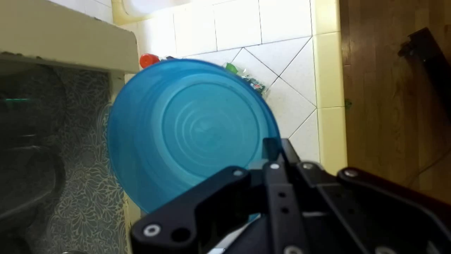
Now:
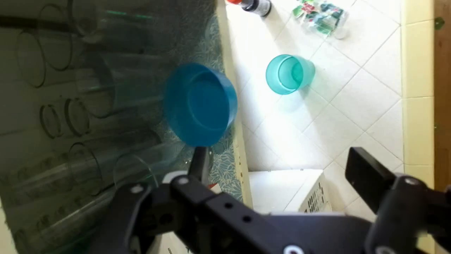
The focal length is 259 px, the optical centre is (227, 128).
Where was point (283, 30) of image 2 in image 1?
hidden
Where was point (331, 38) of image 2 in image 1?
hidden
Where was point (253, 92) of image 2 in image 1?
hidden
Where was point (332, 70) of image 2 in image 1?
hidden
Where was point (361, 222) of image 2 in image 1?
on the gripper
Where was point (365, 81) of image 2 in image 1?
hidden
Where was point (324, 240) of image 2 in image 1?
on the gripper
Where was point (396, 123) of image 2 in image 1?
hidden
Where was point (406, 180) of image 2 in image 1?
on the gripper
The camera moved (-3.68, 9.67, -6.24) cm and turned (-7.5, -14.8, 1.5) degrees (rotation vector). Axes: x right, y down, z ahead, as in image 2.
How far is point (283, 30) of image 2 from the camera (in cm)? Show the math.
Match in image 1: hidden, so can't triangulate
Depth by eye ≈ 67.5 cm
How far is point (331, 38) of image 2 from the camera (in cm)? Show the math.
Match in image 1: hidden, so can't triangulate
Depth by eye ≈ 62.0 cm
